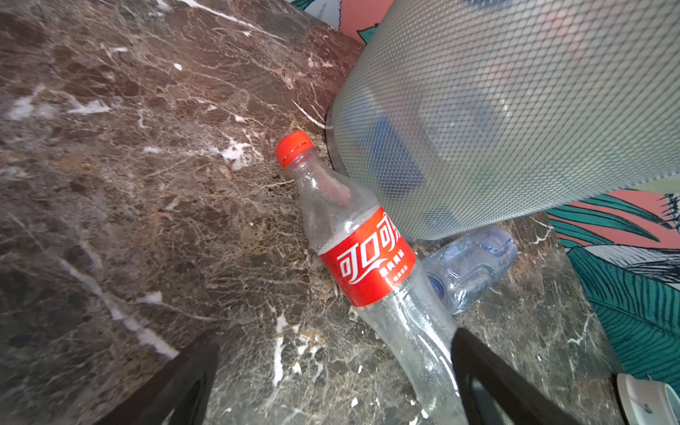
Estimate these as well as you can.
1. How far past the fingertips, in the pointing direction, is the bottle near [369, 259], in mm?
68
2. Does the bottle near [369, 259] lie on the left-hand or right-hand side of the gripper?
right
